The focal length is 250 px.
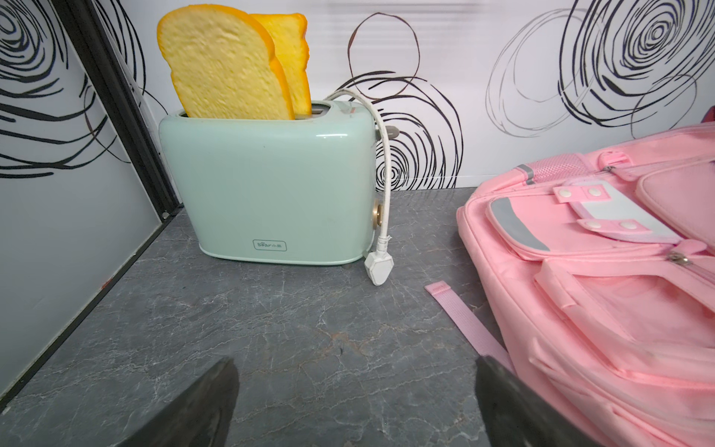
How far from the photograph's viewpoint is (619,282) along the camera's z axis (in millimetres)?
224

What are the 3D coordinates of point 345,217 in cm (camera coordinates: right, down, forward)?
(-1.1, -0.8, 27.3)

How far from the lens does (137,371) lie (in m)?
0.217

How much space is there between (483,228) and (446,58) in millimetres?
297

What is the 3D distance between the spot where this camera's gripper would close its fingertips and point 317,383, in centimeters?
14.0

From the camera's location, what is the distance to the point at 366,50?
415 millimetres

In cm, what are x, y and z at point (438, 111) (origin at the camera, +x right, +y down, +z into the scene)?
(15.5, -20.0, 46.8)

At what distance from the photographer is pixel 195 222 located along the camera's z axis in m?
0.287

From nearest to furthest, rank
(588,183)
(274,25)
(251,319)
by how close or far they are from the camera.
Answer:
(274,25) → (251,319) → (588,183)

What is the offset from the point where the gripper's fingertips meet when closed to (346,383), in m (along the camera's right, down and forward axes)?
(-0.008, 0.074, 0.114)

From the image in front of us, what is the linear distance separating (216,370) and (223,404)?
0.012m

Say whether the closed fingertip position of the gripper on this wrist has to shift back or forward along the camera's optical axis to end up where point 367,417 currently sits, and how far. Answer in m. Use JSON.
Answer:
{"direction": "forward", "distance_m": 0.096}

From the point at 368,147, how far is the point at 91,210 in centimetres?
39.3

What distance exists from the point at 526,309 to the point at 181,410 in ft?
0.774

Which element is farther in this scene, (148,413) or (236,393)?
(148,413)

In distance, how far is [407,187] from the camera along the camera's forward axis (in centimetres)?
52.9

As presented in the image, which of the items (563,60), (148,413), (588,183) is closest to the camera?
(148,413)

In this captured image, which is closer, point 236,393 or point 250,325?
point 236,393

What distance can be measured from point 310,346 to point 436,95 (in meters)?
0.439

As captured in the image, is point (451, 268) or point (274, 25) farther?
point (451, 268)

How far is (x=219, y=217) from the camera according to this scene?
27.6cm

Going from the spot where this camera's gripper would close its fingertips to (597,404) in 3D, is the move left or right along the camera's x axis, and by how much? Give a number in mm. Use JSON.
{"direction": "right", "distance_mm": 141}

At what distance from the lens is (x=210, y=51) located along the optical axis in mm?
208

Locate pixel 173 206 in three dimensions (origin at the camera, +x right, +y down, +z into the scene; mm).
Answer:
(-343, -34, 470)

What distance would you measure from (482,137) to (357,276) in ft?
1.261

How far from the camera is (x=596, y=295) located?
0.201 m

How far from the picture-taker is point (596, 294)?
20.3cm
